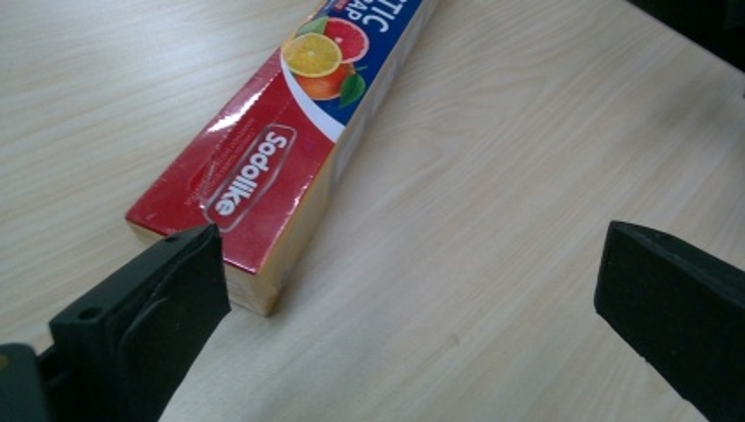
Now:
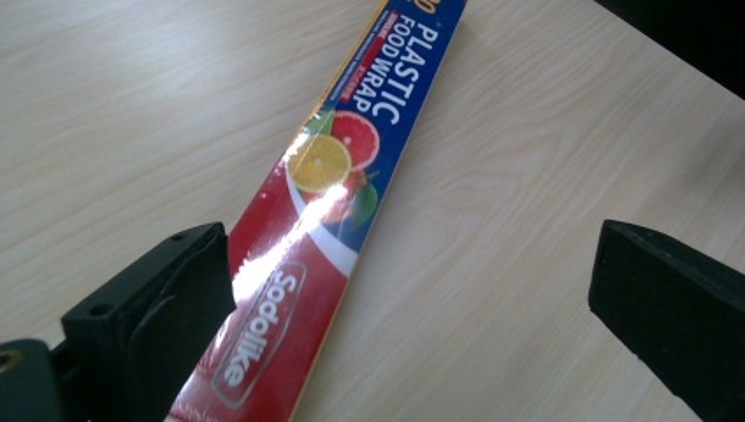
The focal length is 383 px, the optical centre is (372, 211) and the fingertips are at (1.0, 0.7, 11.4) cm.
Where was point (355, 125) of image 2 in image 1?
[346, 29]
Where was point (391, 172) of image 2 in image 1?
[378, 69]
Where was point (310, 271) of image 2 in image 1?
[299, 135]
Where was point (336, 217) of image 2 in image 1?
[326, 96]
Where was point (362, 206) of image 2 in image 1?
[350, 90]
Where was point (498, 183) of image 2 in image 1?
[484, 113]
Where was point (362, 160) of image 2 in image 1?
[352, 56]
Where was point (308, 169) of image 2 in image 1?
[301, 58]
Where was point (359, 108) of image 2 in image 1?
[350, 16]
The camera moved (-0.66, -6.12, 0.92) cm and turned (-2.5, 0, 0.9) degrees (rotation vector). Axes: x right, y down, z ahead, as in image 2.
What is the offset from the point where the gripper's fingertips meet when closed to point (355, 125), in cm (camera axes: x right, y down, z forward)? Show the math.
In image 1: (346, 29)
Lens distortion: small
With the camera's turn undone = (346, 29) rotated by (2.5, 0, -0.9) degrees = (342, 9)
Parallax in y = 9 - 125 = -116 px
Pixels from centre = 9 - 211 = -202 px
Depth = (focal length × move down - pixels from centre × move ahead) / parallax = (383 × (-6.12) - (-202) × 0.92) / (-116) = (-2343.96 - (-185.84)) / (-116) = -2158.12 / (-116) = 18.6 cm
Right of the camera = (x - centre x) × depth / focal length = (355 - 372) × 18.6 / 383 = -0.8 cm
Down from the camera = (y - centre y) × depth / focal length = (125 - 211) × 18.6 / 383 = -4.2 cm
From the fingertips = (right, down, depth) - fingertips = (-0.8, -4.2, 18.6) - (1.0, 0.7, 11.4) = (-1.8, -4.9, 7.2) cm
Between the fingers? no
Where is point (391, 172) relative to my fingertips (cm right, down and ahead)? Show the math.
In image 1: (378, 69)
Lens distortion: small
With the camera's turn undone = (378, 69) rotated by (2.5, 0, -0.9) degrees = (376, 50)
Parallax in y = 50 - 172 = -122 px
Pixels from centre = 50 - 211 = -161 px
Depth = (focal length × move down - pixels from centre × move ahead) / parallax = (383 × (-6.12) - (-161) × 0.92) / (-122) = (-2343.96 - (-148.12)) / (-122) = -2195.84 / (-122) = 18.0 cm
Right of the camera = (x - centre x) × depth / focal length = (391 - 372) × 18.0 / 383 = 0.9 cm
Down from the camera = (y - centre y) × depth / focal length = (172 - 211) × 18.0 / 383 = -1.8 cm
From the fingertips = (right, down, depth) - fingertips = (0.9, -1.8, 18.0) - (1.0, 0.7, 11.4) = (-0.1, -2.5, 6.6) cm
Between the fingers? no
